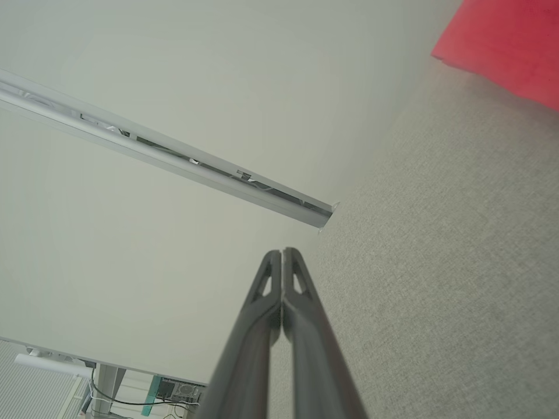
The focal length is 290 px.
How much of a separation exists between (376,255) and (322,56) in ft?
1.502

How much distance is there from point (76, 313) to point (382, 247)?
1129mm

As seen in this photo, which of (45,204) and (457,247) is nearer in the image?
(457,247)

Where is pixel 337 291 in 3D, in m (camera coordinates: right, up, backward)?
(0.061, -0.088, -0.304)

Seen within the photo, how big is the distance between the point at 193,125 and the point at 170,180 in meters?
0.144

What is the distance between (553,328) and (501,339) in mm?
24

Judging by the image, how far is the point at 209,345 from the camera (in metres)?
1.072

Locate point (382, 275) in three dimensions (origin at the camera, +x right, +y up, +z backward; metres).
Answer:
(0.087, -0.056, -0.242)

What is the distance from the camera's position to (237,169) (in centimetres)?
70.5

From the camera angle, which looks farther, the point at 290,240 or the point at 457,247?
the point at 290,240

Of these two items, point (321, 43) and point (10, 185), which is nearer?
point (321, 43)

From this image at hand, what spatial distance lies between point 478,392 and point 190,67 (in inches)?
25.59

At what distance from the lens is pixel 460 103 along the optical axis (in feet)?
0.807

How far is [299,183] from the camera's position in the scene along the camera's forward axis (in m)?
0.726

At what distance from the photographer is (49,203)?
73.1 cm

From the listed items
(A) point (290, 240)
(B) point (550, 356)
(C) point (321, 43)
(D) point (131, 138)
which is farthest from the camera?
(A) point (290, 240)

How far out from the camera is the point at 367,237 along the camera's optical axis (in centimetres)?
29.3

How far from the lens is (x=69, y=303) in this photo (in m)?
0.938

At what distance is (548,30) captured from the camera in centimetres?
14.7

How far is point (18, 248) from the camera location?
0.810 m

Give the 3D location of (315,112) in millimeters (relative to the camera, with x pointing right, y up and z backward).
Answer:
(74, 208, -632)

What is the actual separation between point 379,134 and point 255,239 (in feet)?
1.350

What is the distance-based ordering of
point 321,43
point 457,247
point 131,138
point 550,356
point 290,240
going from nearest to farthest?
point 550,356, point 457,247, point 321,43, point 131,138, point 290,240
